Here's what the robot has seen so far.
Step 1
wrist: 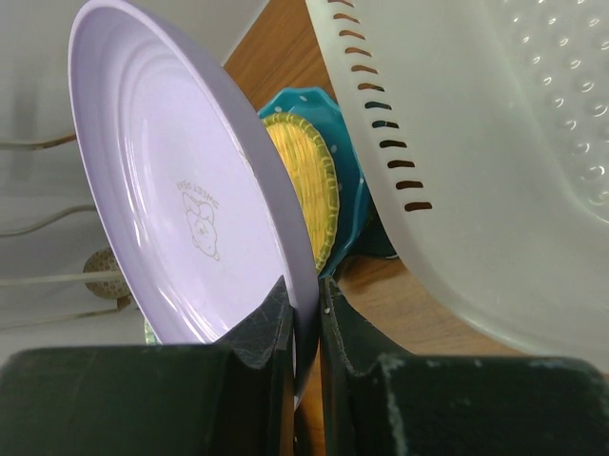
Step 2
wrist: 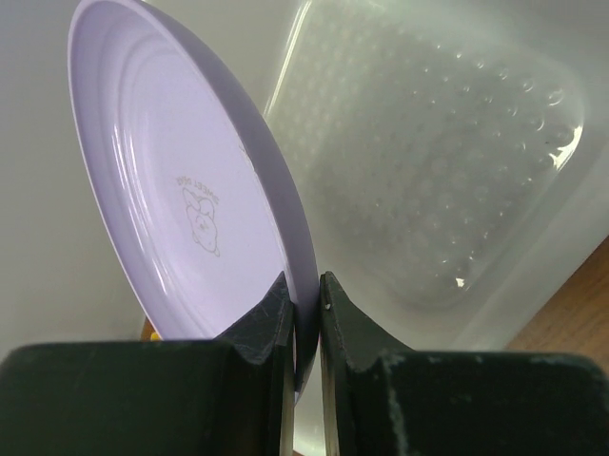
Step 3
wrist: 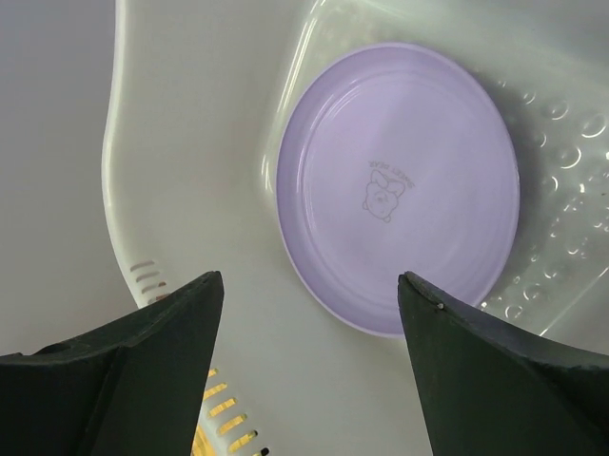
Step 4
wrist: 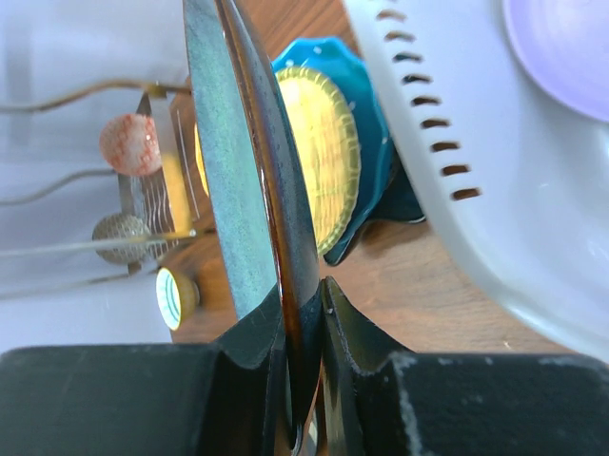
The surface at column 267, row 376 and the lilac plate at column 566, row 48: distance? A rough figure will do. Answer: 274 millimetres.
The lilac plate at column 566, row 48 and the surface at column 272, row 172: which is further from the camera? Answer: The lilac plate at column 566, row 48.
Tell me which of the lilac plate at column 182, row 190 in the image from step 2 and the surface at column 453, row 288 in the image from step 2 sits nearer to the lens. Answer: The lilac plate at column 182, row 190 in the image from step 2.
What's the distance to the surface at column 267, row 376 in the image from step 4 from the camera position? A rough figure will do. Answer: 62 millimetres.
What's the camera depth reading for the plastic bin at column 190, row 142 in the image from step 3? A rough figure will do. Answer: 317 millimetres.
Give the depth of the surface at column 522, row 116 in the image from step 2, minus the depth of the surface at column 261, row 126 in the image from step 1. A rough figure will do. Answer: 133 millimetres.
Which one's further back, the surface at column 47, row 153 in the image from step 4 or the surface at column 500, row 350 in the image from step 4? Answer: The surface at column 47, row 153 in the image from step 4.
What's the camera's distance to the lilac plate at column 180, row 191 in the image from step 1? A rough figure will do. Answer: 197 millimetres.
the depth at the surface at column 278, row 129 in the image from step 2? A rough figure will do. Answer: 392 millimetres.
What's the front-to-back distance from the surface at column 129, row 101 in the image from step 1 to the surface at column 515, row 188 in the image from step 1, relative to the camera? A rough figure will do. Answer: 64 millimetres.
